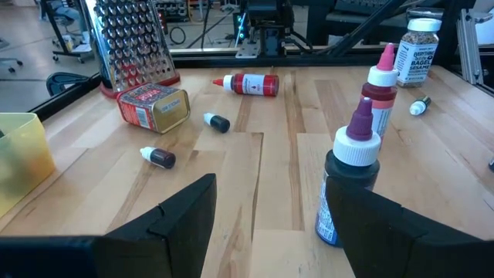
For the yellow tray seen at (x=26, y=159) to end up at the red-filled bottle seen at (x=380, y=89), does it shift right or left?
right
In the picture, does the path from the yellow tray seen at (x=26, y=159) to the red-filled bottle go down or up?
up
